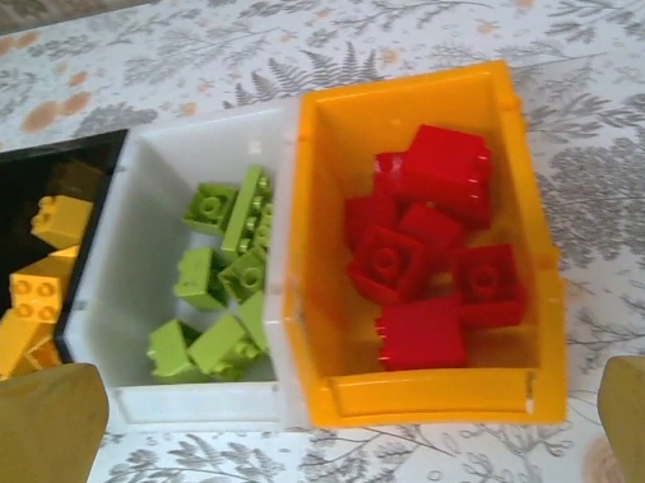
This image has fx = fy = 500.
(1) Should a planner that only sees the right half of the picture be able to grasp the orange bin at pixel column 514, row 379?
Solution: yes
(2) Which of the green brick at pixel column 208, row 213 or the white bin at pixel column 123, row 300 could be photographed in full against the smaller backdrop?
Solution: the green brick
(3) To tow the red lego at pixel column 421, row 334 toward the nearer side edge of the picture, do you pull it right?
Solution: yes
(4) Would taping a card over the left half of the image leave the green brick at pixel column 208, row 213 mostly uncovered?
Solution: no
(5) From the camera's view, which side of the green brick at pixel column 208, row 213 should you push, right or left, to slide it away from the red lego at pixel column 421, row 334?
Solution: right
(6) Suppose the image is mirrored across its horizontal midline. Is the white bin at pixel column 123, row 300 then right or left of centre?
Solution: left
